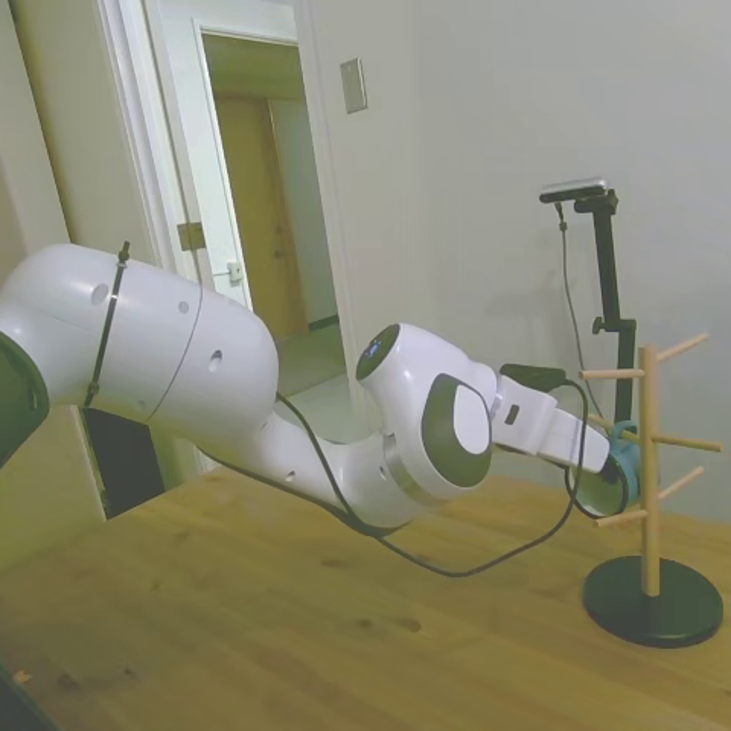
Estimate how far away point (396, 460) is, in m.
0.540
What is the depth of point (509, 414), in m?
0.605
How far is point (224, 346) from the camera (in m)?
0.459
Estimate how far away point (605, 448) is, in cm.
60.4
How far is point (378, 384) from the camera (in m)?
0.561
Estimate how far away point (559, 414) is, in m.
0.595
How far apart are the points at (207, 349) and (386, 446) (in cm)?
19.1
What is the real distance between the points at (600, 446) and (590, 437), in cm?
1.7
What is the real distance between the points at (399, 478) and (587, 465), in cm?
19.8
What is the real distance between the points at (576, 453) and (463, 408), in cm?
12.1
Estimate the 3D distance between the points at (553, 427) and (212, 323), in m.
0.344
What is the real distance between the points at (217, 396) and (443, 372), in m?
0.224
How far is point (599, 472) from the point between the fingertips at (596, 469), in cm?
7.2
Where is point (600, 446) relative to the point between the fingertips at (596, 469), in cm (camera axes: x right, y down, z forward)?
-4.6, -4.8, -13.9
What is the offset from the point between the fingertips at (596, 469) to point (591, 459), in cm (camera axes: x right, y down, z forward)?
-5.6, -3.6, -14.3
